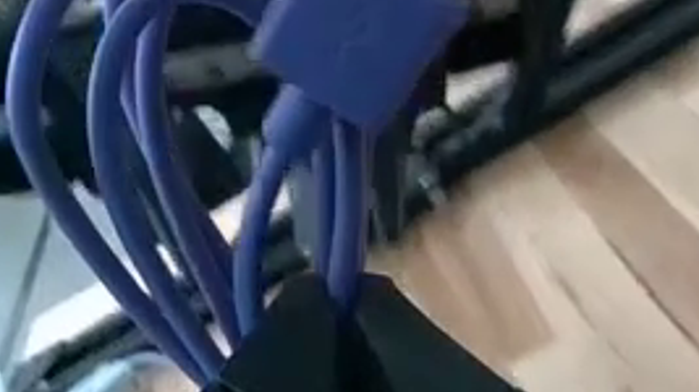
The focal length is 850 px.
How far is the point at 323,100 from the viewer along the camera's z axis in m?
0.09

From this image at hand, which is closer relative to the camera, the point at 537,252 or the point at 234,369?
the point at 234,369

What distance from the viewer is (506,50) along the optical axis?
0.28 m

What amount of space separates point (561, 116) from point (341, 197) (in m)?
0.60

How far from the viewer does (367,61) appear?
9.1cm

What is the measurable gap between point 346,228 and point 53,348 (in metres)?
0.77

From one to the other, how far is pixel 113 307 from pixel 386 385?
0.76 meters

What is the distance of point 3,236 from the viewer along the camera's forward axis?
394.5 cm

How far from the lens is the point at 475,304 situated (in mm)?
561

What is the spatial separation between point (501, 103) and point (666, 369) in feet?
0.90

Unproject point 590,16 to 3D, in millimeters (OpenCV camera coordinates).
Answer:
(201, -151, 733)

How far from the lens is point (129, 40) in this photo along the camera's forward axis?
0.339ft

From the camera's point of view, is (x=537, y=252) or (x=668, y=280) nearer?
(x=668, y=280)

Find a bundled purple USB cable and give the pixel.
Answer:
(208, 48)

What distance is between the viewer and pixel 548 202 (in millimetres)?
601

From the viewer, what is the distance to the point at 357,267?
0.329ft

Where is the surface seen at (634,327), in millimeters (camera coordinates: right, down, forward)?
(154, 72, 479)

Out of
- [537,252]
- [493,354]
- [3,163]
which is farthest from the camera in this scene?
[537,252]
